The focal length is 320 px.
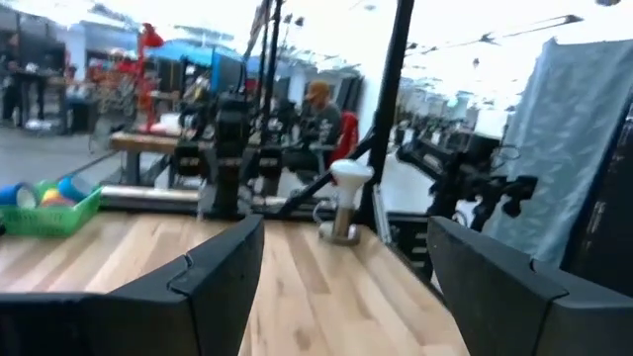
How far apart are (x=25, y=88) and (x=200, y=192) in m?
5.164

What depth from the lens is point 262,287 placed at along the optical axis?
0.509 m

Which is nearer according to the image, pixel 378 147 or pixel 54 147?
pixel 378 147

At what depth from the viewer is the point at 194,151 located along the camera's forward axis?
0.573 metres

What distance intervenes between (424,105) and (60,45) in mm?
5126

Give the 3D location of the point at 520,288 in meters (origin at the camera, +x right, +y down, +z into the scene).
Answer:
(0.041, 0.022, 0.064)

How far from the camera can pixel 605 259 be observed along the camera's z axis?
5.152ft

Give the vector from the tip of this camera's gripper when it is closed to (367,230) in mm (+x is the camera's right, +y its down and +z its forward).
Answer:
(113, 108, 704)

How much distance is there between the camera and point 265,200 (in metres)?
0.856

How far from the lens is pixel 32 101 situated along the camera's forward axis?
4.305m

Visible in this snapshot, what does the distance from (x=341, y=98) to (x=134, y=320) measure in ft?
15.159

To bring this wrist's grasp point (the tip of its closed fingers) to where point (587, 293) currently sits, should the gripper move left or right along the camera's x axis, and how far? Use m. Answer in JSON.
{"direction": "right", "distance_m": 0.039}

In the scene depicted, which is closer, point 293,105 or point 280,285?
point 280,285

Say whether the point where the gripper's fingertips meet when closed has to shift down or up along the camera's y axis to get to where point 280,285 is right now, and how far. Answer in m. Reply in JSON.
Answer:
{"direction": "down", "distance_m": 0.151}

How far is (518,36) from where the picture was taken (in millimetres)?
3959

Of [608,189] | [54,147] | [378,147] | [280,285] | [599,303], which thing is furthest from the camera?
[54,147]

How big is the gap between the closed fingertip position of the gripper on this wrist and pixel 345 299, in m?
0.437

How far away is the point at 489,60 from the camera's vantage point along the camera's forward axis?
4237 millimetres

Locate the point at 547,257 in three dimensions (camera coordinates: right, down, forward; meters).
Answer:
(1.408, 0.472, 1.953)

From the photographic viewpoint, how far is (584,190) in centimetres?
179.9

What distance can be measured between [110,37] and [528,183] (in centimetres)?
544.0

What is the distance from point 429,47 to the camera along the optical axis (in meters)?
4.559

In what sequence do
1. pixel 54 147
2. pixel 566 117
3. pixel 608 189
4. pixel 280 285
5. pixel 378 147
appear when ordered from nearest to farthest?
1. pixel 280 285
2. pixel 378 147
3. pixel 608 189
4. pixel 566 117
5. pixel 54 147

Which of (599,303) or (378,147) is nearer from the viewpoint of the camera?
(599,303)

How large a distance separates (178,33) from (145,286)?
518.1cm

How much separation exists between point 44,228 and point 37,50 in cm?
522.6

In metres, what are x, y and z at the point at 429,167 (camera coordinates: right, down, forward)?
(0.336, -0.040, 0.970)
